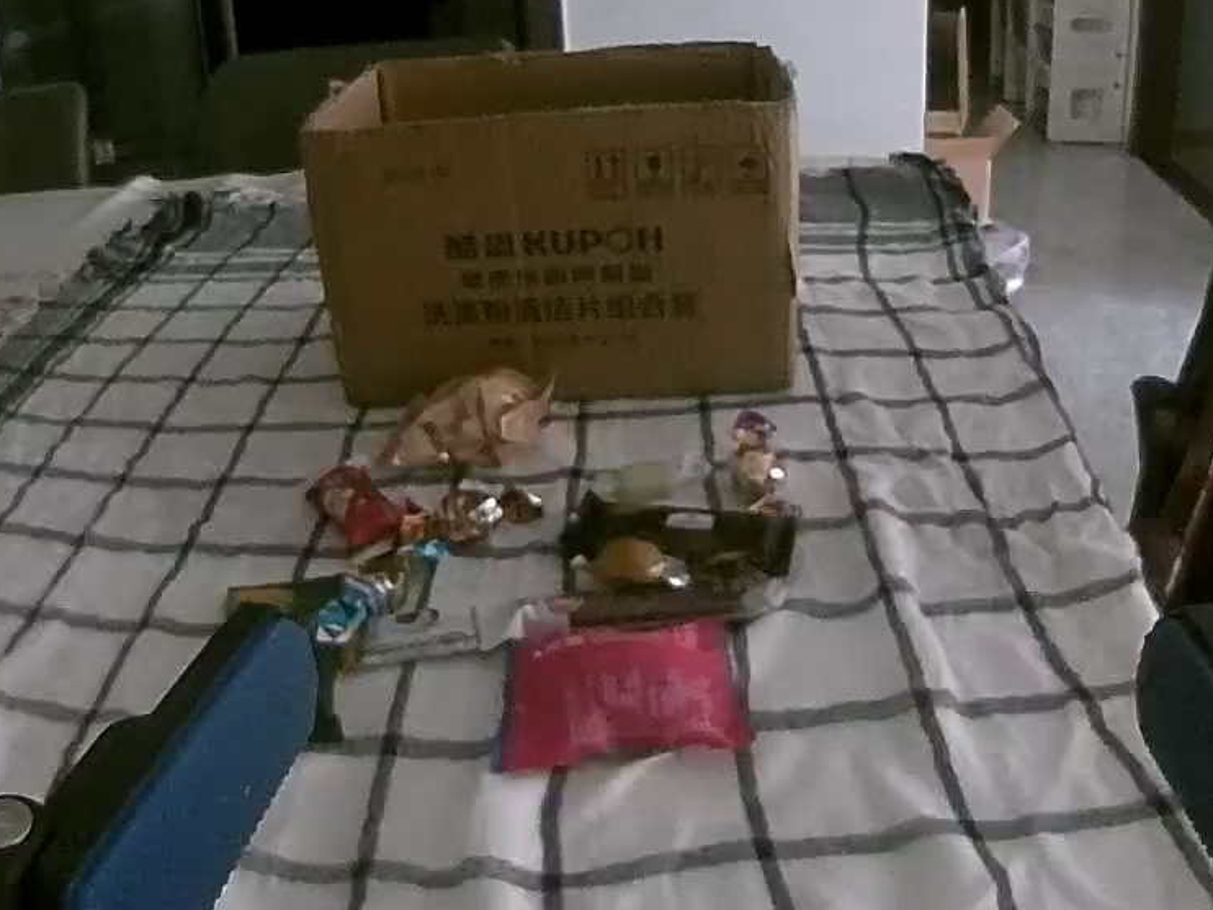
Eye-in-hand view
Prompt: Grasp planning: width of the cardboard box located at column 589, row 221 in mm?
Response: 225

